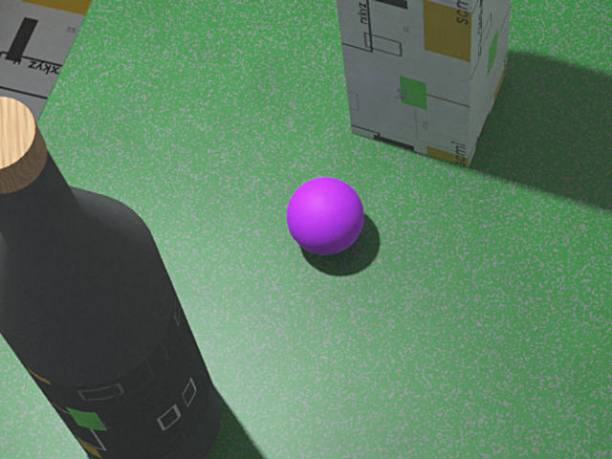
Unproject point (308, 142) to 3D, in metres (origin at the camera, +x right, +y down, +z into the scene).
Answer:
(0.001, -0.051, 0.846)

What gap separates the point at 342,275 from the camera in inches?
31.71

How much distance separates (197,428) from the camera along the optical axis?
2.400 feet

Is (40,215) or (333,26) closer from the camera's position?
(40,215)

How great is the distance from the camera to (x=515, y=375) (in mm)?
771

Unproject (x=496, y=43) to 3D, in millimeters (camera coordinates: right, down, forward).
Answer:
(104, -101, 790)

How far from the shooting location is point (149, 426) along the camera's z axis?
27.00 inches

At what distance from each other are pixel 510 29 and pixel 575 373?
221 mm

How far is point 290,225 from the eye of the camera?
2.595ft

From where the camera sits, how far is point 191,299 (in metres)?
0.807

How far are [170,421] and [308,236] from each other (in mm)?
140

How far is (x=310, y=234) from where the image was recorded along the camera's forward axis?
2.566ft

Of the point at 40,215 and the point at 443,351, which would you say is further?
the point at 443,351

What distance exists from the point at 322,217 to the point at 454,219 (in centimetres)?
8.3

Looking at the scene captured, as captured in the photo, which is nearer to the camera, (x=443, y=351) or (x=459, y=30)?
(x=459, y=30)

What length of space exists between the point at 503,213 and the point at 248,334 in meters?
0.158

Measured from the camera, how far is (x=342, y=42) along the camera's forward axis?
76.2cm
